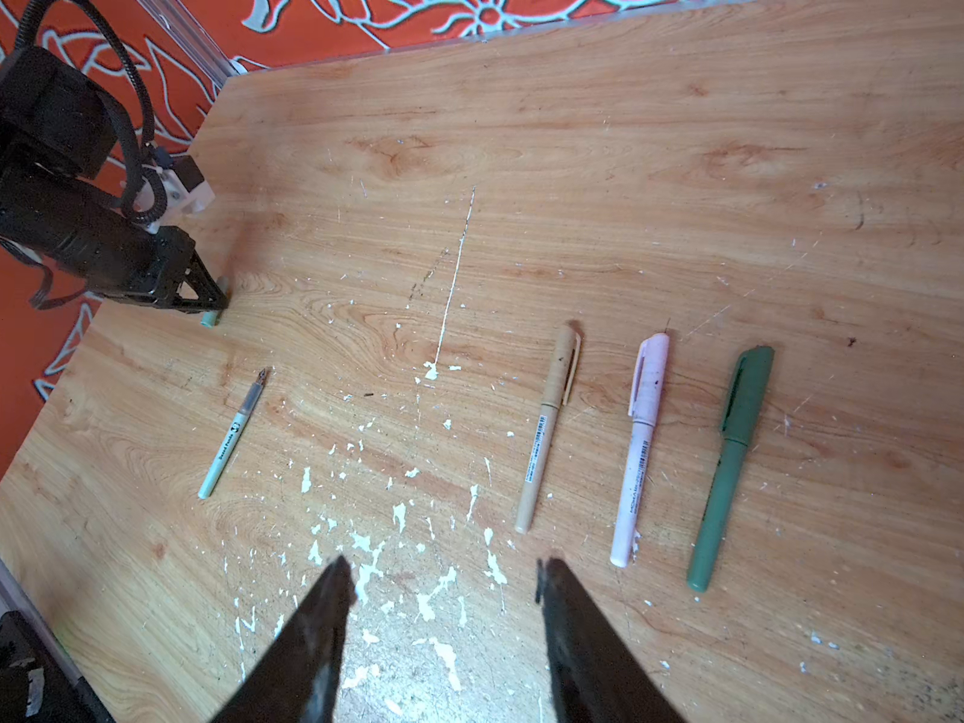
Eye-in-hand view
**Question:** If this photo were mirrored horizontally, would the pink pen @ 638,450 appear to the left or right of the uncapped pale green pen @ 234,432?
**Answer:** left

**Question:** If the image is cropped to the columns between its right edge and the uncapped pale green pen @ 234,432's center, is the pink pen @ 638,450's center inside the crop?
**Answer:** yes

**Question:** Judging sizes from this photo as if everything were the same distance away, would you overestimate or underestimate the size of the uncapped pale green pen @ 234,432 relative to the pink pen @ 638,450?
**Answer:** underestimate

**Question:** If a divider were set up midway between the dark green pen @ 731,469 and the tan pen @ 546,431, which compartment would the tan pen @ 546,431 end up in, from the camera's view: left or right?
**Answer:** left

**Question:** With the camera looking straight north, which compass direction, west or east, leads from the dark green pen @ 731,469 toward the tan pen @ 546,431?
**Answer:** west

